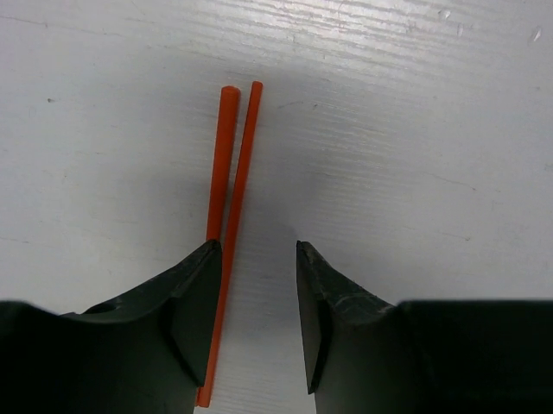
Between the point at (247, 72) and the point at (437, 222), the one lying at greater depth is the point at (437, 222).
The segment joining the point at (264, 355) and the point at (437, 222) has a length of 11.7 cm.
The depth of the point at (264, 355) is 19.2 cm.
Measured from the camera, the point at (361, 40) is 12.7 cm away.
